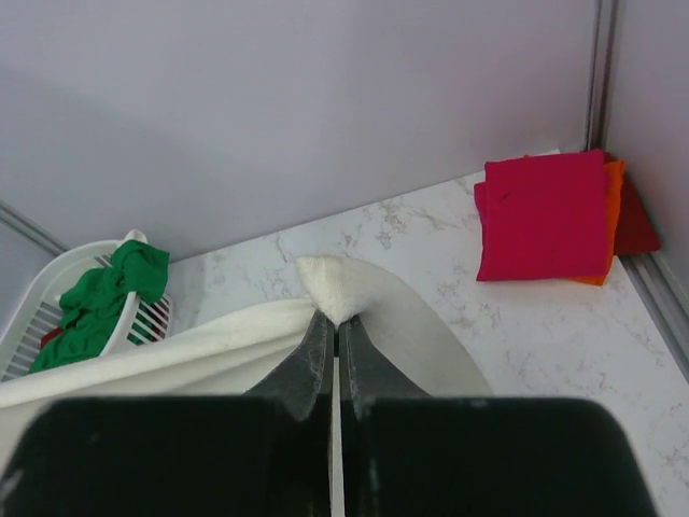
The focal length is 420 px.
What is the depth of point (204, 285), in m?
0.976
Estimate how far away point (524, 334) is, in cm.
63.9
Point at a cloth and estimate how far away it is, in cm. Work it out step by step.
Position in the image: (92, 306)
Opposite edges: (29, 371), (161, 250)
Size in pixels = √((161 − 29)² + (371 − 250)²) = 179 px
Real size ≈ 37.2 cm
Distance = focal length × real size / size in pixels = 420 × 37.2 / 179 = 87.3 cm
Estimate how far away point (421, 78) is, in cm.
70.2
